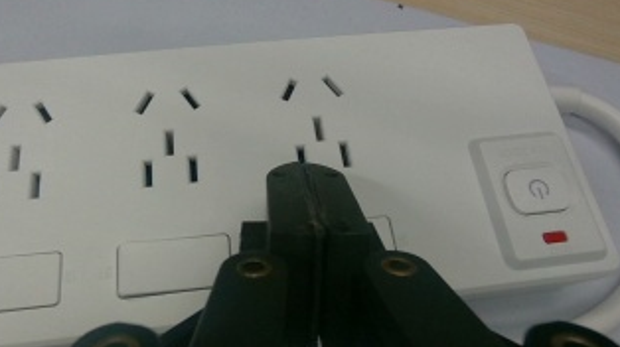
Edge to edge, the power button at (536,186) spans 1.7 cm.
